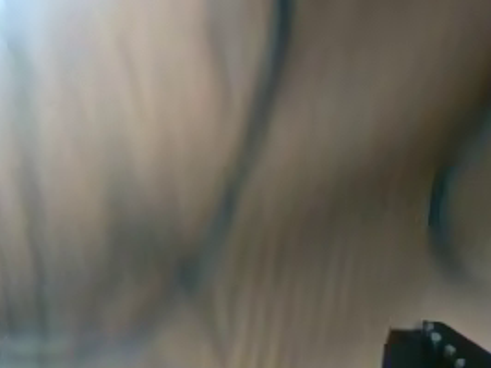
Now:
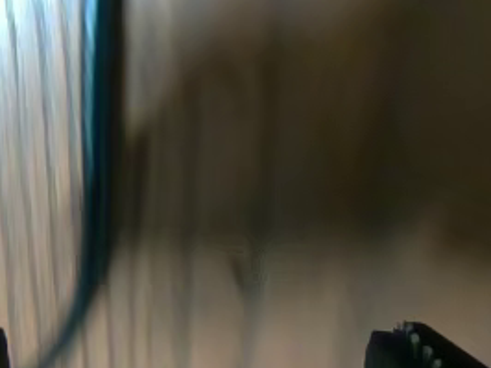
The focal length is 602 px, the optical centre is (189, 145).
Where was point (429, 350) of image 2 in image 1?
on the gripper
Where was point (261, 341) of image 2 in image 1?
out of view
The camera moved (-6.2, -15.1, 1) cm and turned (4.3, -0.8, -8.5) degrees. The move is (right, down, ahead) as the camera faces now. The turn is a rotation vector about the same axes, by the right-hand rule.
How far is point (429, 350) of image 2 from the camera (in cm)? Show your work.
Same point in image 1: it moves with the camera, so can't triangulate
Depth ≈ 8.3 cm
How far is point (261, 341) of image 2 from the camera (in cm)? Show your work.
Same point in image 1: out of view, so can't triangulate
Depth ≈ 13.0 cm
